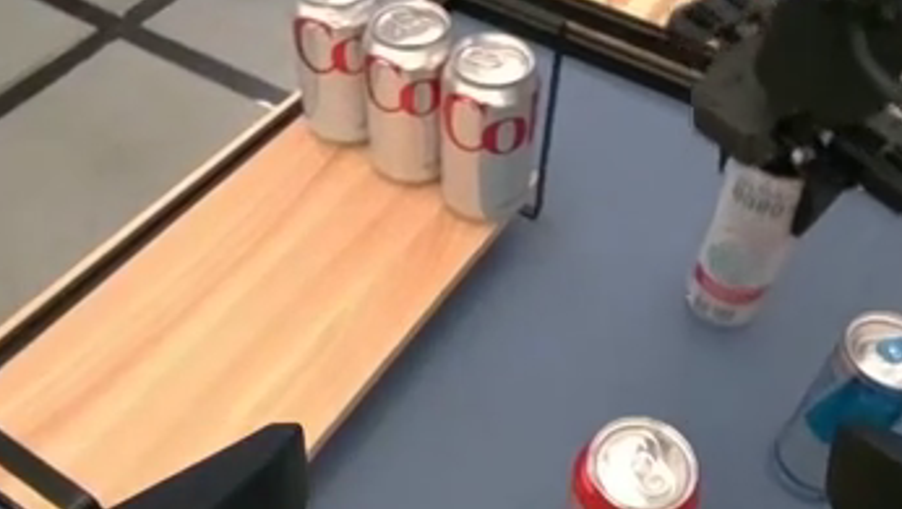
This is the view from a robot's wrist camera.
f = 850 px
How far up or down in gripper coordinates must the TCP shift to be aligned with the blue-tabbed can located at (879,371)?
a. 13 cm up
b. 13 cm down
b
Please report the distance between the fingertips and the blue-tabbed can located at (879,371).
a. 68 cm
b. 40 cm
b
